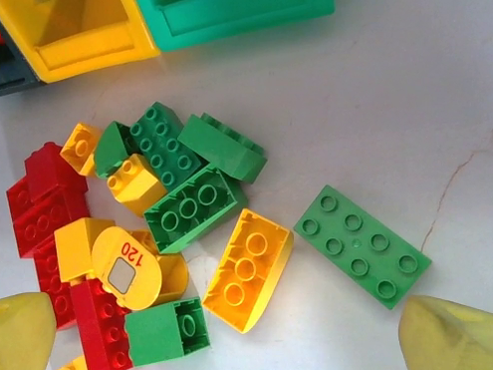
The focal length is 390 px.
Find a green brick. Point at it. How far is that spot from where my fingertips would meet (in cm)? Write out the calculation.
Where the fingertips would meet: at (227, 313), depth ~ 9.4 cm
Green brick: at (361, 244), depth ~ 20.0 cm
Ahead = object depth - fingertip depth = 20.0 - 9.4 = 10.6 cm
Right of the fingertips ~ 7.0 cm
Down from the fingertips ~ 0.3 cm
Straight-line distance = sqrt(ahead**2 + right**2 + down**2) = sqrt(10.6**2 + 7.0**2 + 0.3**2) = 12.7 cm
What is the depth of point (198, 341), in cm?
24.8
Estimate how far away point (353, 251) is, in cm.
20.1
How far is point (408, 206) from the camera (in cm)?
21.0
